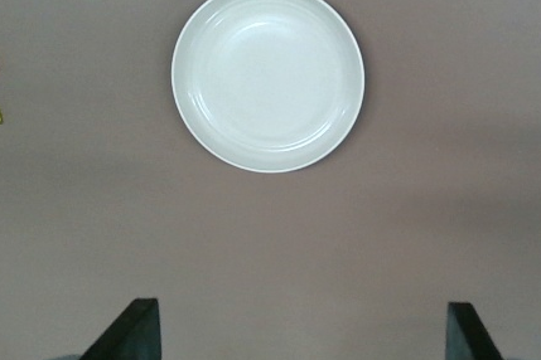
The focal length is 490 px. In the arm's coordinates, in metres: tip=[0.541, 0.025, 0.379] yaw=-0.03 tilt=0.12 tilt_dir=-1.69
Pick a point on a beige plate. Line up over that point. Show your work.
Beige plate: pixel (267, 77)
Spot straight below the gripper: (330, 108)
Error right in the image ~ -0.066 m
Error up in the image ~ 0.034 m
Image right, in the arm's axes = (cos(yaw), sin(yaw)) = (cos(-0.03), sin(-0.03)) = (1.000, -0.030)
Image up, in the arm's axes = (-sin(yaw), cos(yaw)) = (0.030, 1.000)
Move = error right * image right + error up * image up = -0.066 * (1.000, -0.030) + 0.034 * (0.030, 1.000) = (-0.065, 0.036) m
New position = tip + move = (0.541, 0.025) + (-0.065, 0.036) = (0.476, 0.061) m
Distance to move = sqrt((-0.065)**2 + 0.036**2) = 0.074 m
Lined up already (within 0.02 m)? 0.074 >= 0.02, so no
